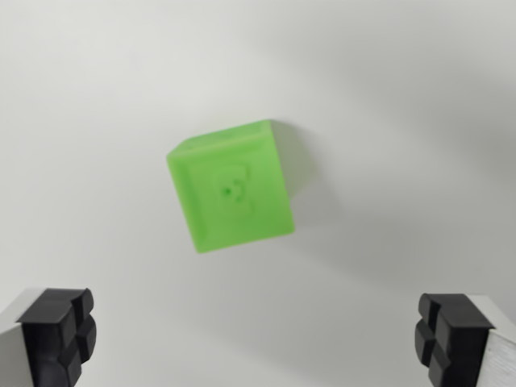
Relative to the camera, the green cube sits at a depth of 206 mm.
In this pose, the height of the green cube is 53 mm.
